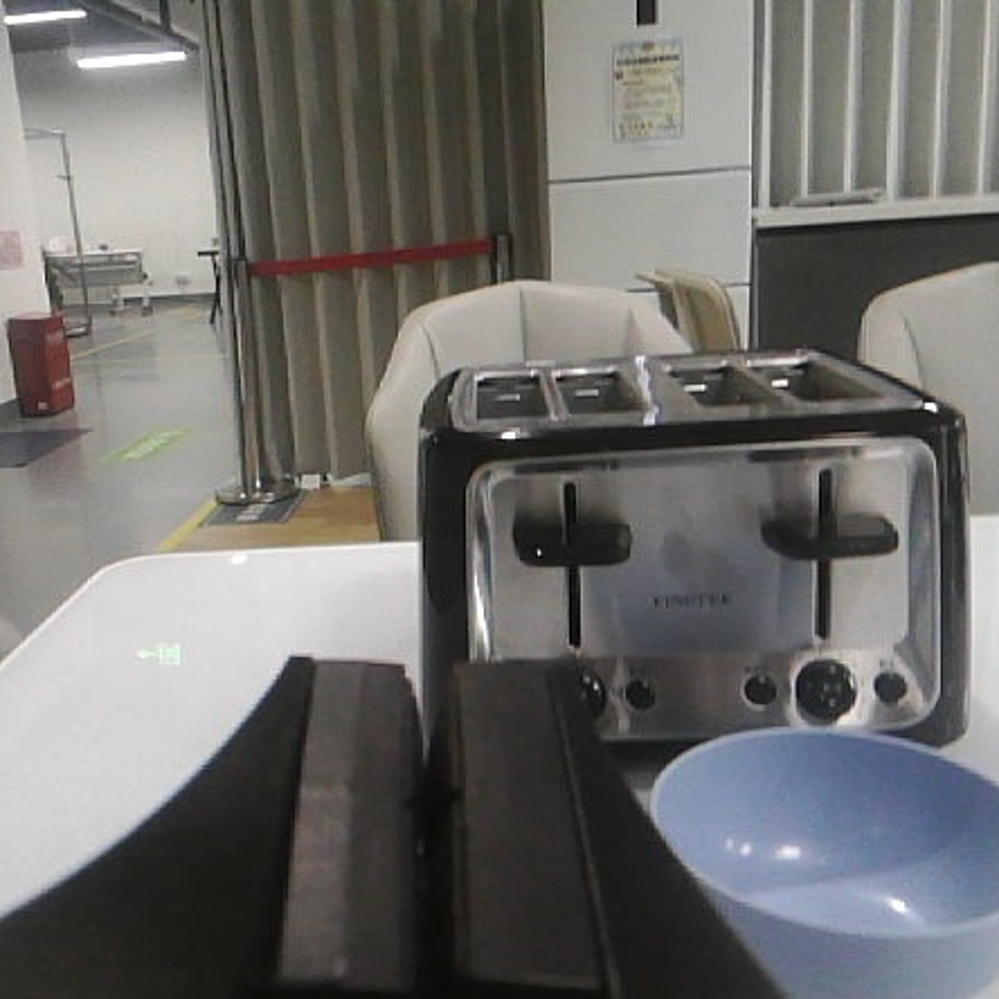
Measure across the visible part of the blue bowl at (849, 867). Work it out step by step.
Real size ~ 12.9 cm
Edges: (768, 732), (980, 989)
Apparent size = sqrt((980 - 768)**2 + (989 - 732)**2) = 333 px
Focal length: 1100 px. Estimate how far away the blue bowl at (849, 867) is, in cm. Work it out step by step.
Depth = focal length * real size / apparent size = 1100 * 12.9 / 333 = 42.6 cm
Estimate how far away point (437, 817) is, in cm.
9.3
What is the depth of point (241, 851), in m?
0.079
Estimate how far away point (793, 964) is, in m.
0.352
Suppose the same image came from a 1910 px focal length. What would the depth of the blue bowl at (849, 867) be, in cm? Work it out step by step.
Depth = focal length * real size / apparent size = 1910 * 12.9 / 333 = 74.0 cm
